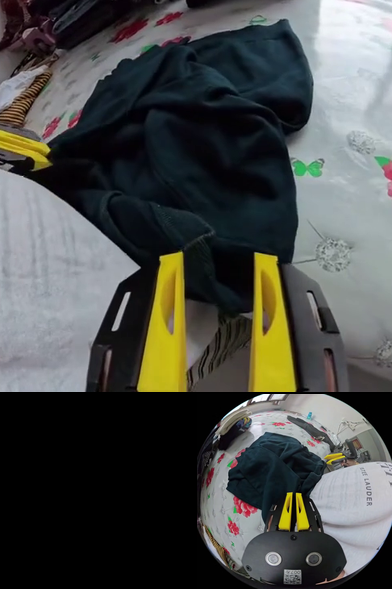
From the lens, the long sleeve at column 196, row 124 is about 27 cm away.
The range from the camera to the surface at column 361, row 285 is 17 cm.
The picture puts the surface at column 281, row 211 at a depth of 22 cm.
